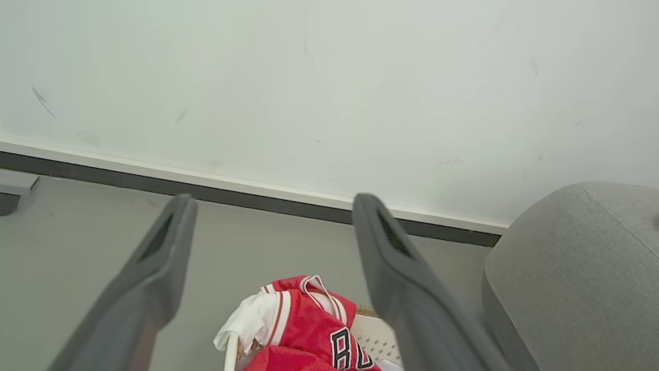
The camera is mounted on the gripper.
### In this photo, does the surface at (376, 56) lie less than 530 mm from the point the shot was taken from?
no

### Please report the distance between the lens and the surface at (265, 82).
713 mm

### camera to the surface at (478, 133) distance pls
848 mm

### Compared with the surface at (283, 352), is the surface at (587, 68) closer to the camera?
no

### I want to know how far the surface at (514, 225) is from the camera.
727 mm

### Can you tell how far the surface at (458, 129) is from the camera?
834 mm

